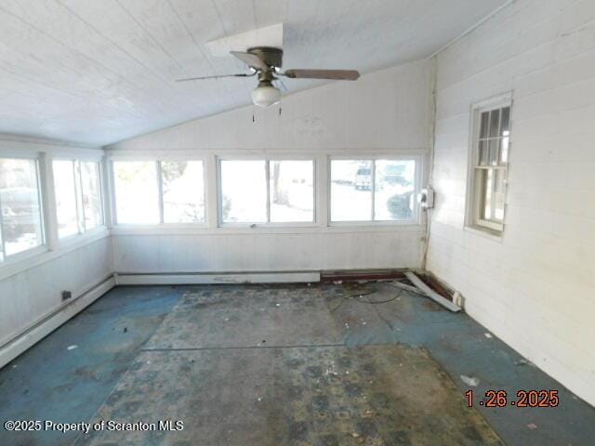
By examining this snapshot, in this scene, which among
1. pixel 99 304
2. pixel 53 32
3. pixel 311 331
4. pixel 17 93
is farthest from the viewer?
pixel 99 304

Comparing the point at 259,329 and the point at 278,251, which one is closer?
the point at 259,329

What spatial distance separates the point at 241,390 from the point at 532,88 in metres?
3.74

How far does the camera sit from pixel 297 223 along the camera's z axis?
582cm

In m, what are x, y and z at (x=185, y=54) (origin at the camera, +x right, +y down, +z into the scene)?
(-0.83, -1.25, 2.68)

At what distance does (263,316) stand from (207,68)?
2.85 meters

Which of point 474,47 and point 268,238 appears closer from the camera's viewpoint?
point 474,47

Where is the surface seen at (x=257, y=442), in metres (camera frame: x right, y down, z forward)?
(-0.27, 1.48, 2.45)

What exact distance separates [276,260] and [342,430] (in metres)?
3.45

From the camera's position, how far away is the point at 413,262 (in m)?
5.95

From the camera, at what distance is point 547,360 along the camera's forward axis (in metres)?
3.20

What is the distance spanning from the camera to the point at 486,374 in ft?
10.5

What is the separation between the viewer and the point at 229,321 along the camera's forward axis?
14.3 ft

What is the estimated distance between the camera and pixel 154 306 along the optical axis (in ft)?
16.0

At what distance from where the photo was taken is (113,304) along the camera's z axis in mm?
4953

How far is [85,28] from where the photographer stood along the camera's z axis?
6.12 feet

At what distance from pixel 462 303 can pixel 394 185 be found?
2.15 m

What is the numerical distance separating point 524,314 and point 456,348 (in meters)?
0.72

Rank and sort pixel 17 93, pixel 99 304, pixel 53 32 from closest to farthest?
pixel 53 32 < pixel 17 93 < pixel 99 304

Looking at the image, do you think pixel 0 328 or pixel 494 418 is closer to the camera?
pixel 494 418

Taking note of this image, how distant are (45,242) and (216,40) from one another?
3.20 meters

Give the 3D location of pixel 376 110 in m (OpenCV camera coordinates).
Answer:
(1.21, -1.74, 5.61)

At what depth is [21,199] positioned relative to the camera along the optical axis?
384cm
